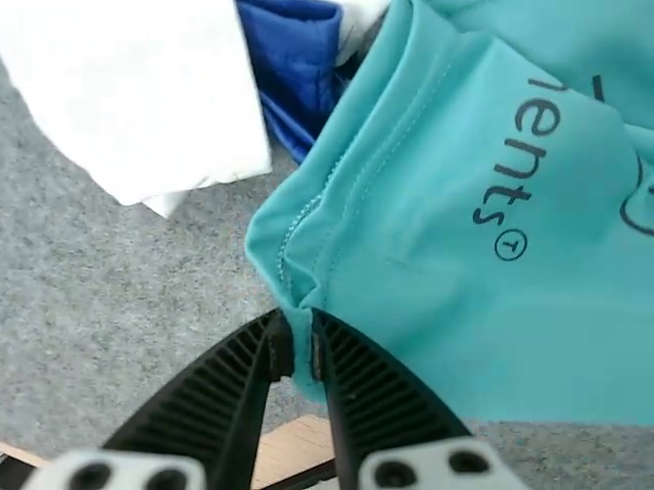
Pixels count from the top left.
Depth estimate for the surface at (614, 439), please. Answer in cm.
Around 21.5 centimeters.

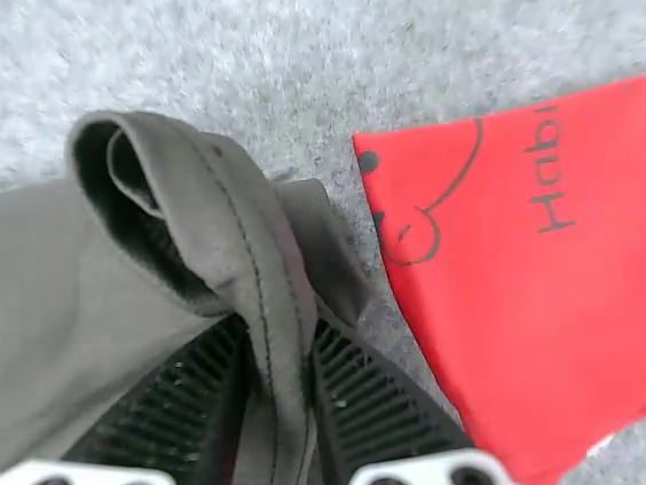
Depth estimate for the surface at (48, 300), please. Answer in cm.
Around 18.0 centimeters.

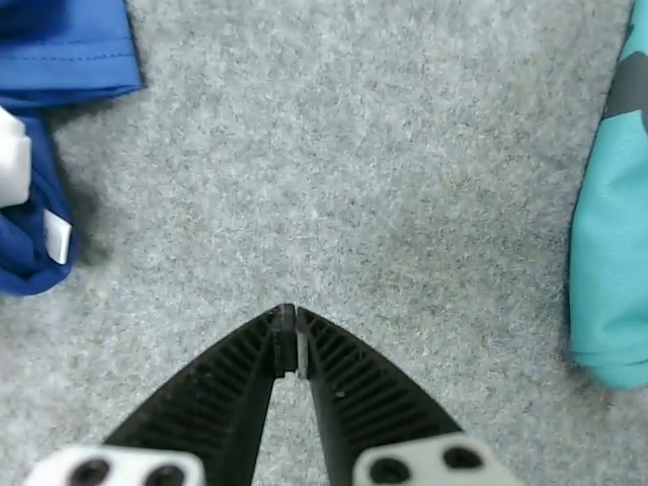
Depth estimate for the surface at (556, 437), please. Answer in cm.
Around 18.9 centimeters.

